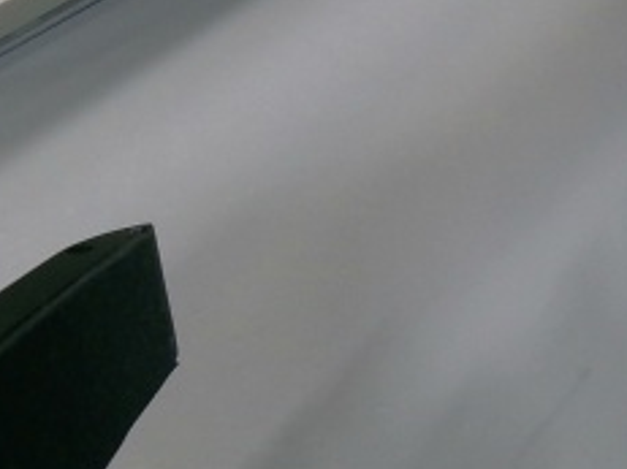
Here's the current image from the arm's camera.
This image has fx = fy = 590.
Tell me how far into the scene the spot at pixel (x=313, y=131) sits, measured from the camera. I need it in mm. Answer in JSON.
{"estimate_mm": 177}
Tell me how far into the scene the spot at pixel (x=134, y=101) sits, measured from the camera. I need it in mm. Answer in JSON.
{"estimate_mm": 195}
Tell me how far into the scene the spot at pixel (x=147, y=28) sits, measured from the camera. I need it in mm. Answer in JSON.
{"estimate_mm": 213}
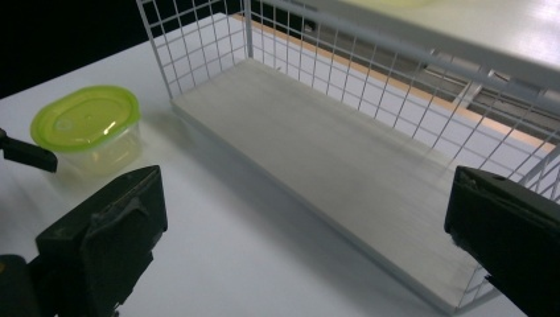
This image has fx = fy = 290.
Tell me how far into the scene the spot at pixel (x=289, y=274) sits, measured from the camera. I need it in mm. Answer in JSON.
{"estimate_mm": 253}
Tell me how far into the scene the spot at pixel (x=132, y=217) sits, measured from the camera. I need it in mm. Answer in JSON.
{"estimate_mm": 70}
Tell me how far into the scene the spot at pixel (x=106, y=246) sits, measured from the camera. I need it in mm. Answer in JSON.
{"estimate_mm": 61}
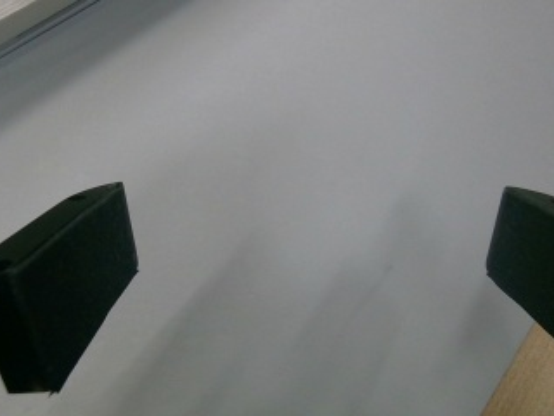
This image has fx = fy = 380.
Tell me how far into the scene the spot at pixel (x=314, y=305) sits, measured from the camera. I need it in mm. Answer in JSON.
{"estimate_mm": 120}
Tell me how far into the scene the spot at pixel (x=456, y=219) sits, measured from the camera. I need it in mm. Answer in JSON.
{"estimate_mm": 133}
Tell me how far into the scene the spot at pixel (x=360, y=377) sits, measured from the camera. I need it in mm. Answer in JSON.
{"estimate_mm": 110}
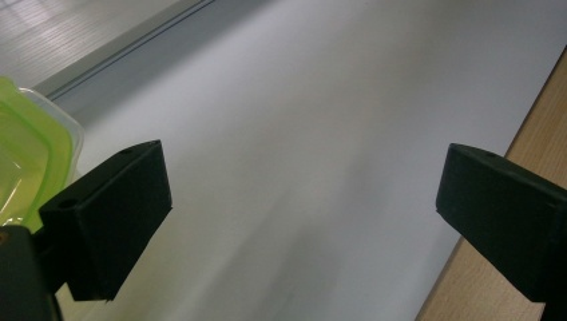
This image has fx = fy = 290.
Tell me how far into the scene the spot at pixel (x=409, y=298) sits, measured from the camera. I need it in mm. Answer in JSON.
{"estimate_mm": 121}
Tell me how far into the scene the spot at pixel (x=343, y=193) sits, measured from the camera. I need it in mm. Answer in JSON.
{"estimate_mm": 149}
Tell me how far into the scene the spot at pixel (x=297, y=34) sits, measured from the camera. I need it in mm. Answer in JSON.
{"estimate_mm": 221}
